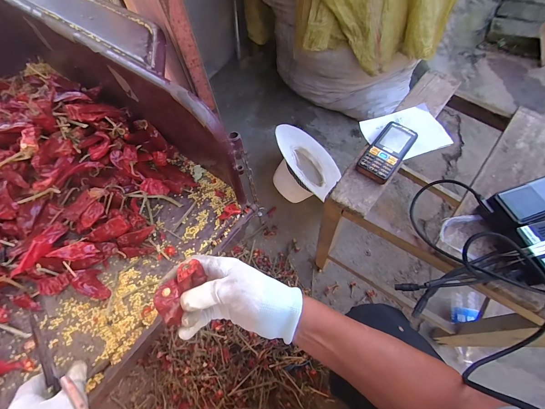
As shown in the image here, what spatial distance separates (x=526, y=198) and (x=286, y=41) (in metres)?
0.802

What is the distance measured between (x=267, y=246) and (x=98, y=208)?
0.508 meters

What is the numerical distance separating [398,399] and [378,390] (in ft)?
0.067

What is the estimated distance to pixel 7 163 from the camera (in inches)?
16.45

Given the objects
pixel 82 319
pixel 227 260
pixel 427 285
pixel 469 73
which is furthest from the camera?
pixel 469 73

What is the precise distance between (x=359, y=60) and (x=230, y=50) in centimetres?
72.0

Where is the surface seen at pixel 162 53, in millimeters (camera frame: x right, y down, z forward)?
(-156, -216, 375)

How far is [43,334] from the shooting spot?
0.407m

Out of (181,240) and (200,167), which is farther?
(200,167)

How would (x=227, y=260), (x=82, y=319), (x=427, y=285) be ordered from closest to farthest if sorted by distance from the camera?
(x=227, y=260)
(x=427, y=285)
(x=82, y=319)

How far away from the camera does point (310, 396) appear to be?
655 mm

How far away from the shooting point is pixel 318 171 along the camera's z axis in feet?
3.039

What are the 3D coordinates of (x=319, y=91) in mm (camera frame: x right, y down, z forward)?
(180, -432, 1008)

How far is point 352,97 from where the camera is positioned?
101.7 cm

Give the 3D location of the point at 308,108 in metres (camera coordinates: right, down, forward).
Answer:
(0.156, -0.423, 1.153)

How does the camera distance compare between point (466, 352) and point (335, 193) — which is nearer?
point (335, 193)

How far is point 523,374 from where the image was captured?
0.659 m

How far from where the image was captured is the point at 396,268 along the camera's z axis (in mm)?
790

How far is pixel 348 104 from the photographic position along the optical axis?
3.281 feet

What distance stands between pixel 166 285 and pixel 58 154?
356 millimetres

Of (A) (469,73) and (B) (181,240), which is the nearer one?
(B) (181,240)

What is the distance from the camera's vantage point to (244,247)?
0.857 metres

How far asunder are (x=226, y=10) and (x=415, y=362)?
135.9 centimetres
